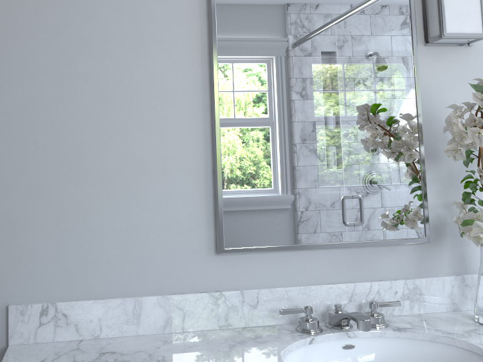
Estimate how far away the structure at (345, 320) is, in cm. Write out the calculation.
Edges: (279, 314), (400, 305)
Actual size ≈ 35.8 cm
Size in pixels = √((400 - 279)² + (314 - 305)²) = 121 px
Focal length ≈ 570 px
Distance = focal length · actual size / size in pixels = 570 · 35.8 / 121 = 168.6 cm
